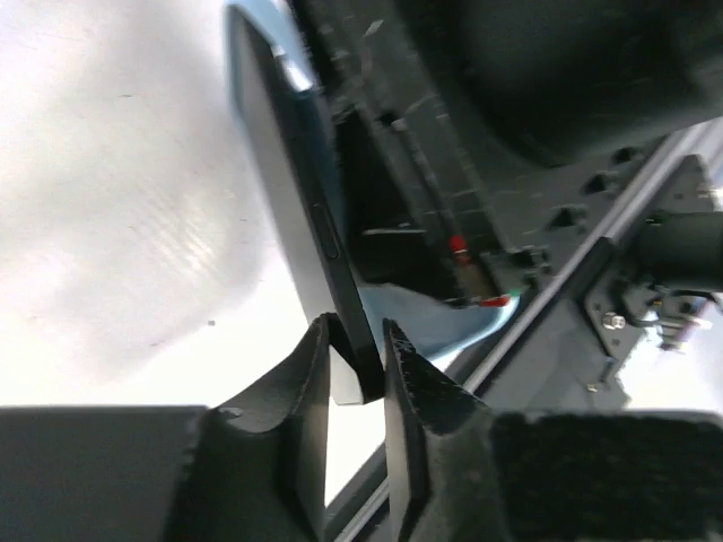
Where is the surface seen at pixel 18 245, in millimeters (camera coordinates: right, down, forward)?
(-138, -13, 174)

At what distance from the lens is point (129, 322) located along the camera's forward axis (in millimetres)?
195

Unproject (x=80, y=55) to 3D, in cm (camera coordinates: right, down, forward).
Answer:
(-11.7, -9.1, 18.0)

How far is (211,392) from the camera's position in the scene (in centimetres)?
21.4

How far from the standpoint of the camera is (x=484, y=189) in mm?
83

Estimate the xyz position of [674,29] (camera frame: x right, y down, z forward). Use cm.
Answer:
(4.2, -3.4, 6.0)

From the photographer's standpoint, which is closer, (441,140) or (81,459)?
(81,459)

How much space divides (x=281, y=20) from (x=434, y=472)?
0.142 m

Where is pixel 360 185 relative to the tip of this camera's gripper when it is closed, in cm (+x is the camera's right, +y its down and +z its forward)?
(0.1, -4.4, -1.8)

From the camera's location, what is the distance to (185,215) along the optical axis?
0.203 meters

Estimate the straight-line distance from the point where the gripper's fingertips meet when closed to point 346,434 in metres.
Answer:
0.125

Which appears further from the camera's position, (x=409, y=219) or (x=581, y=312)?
(x=581, y=312)

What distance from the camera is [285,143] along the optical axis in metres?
0.136

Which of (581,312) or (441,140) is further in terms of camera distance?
(581,312)

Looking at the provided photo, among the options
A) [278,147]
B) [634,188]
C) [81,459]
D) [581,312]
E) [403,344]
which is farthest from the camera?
[634,188]

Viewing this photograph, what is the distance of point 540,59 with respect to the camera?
72 millimetres

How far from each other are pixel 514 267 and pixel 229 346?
0.532 feet

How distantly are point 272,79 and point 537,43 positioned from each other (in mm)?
89

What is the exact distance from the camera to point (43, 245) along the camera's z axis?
17.8 cm

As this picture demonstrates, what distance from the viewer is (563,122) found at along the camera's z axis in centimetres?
7.8

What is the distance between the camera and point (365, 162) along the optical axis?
0.412 feet

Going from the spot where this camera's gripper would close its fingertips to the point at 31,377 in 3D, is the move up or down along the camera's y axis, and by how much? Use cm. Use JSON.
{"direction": "down", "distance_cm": 2.4}

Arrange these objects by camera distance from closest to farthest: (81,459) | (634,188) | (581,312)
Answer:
(81,459) → (581,312) → (634,188)

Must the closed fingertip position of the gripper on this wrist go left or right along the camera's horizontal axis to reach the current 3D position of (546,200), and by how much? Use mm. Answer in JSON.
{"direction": "right", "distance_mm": 39}

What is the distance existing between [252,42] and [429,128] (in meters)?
0.085

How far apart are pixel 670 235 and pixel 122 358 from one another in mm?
388
